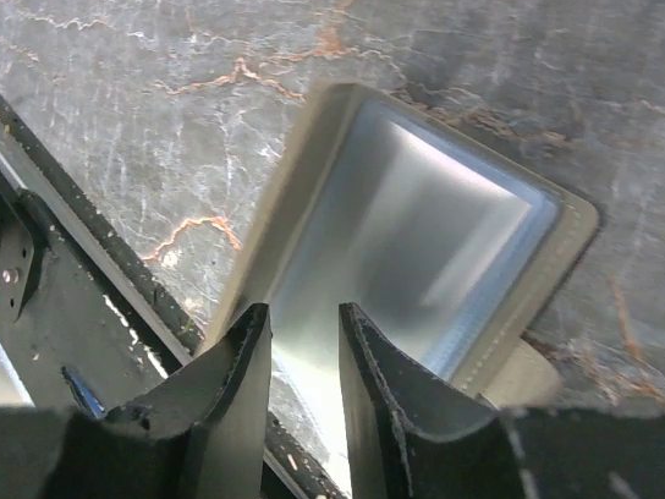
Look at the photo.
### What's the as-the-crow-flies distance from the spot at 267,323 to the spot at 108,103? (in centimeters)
Roughly 20.6 cm.

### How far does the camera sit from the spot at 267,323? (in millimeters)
Roughly 129 mm from the viewpoint.

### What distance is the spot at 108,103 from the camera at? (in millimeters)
The depth is 277 mm.

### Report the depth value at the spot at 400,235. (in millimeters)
Looks like 167 mm.

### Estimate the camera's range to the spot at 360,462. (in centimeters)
9.6 cm from the camera.

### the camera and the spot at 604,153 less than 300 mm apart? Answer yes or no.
Yes

